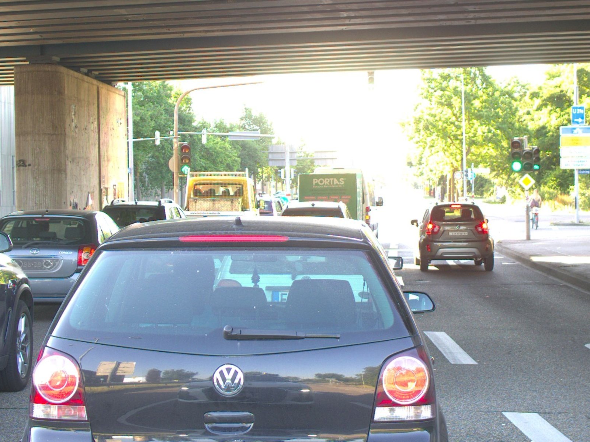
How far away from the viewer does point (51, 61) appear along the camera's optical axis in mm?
30778

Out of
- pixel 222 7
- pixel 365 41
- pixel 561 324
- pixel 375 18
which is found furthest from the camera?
pixel 365 41

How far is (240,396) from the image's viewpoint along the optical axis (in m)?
4.34

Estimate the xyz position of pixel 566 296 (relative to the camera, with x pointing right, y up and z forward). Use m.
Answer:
(4.58, -1.26, 21.39)

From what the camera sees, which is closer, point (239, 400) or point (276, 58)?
point (239, 400)

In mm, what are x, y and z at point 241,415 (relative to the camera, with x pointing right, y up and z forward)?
(-184, -663, 4334)

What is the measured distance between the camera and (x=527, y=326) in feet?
53.1

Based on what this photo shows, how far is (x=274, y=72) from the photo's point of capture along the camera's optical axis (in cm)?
3614

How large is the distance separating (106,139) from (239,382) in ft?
98.7

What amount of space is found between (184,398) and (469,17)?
2164 centimetres

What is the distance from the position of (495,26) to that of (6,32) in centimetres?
1083

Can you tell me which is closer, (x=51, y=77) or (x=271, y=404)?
(x=271, y=404)

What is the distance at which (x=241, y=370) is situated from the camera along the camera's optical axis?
4420 millimetres

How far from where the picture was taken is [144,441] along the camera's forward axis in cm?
433

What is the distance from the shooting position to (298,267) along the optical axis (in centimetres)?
466

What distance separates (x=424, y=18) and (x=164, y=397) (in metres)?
21.6

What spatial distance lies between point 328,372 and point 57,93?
87.3 ft

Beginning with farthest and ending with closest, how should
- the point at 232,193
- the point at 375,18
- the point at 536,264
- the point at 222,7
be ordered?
the point at 232,193, the point at 536,264, the point at 375,18, the point at 222,7

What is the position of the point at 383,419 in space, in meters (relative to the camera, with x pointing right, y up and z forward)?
(0.31, -0.69, 4.41)

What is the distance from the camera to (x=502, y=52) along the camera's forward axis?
3239 centimetres

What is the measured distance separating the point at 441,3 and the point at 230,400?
19731 mm

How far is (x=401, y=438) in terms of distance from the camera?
14.7 ft

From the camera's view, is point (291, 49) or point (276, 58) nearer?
point (291, 49)
